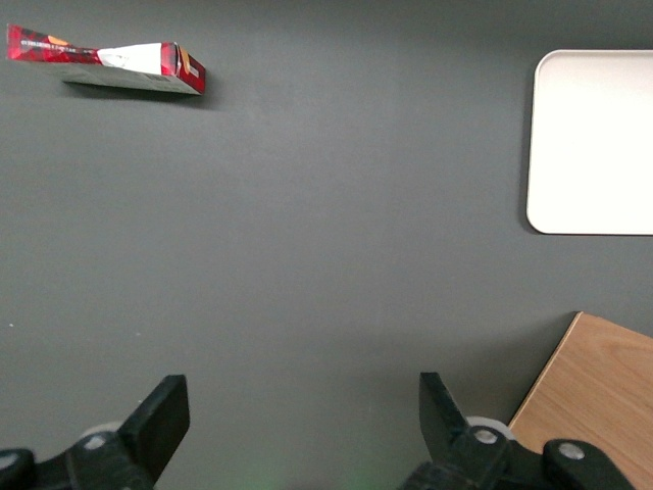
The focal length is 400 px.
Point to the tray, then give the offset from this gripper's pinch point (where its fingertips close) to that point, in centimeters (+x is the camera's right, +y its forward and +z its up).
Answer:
[597,142], offset (41.0, 42.0, 21.3)

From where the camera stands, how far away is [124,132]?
0.587 metres

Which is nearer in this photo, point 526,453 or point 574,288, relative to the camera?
point 526,453

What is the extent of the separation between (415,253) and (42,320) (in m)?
0.591

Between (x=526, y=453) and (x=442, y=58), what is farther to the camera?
(x=442, y=58)

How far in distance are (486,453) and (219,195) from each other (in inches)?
21.83

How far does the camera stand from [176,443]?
135 mm

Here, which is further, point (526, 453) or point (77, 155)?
point (77, 155)

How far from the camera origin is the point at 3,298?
2.012ft

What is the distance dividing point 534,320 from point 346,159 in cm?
37.9

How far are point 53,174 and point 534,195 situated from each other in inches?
28.48

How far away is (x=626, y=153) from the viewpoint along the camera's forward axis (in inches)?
23.02

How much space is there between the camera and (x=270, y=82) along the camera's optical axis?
1.896 feet

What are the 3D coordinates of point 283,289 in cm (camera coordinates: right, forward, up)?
(-7.1, 60.8, -6.0)

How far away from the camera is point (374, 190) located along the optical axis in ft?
1.942

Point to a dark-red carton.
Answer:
(108, 59)

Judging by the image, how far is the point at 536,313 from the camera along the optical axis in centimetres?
60.8

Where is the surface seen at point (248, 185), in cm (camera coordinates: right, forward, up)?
(-12.1, 59.3, 9.7)

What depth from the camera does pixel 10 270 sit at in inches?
23.95
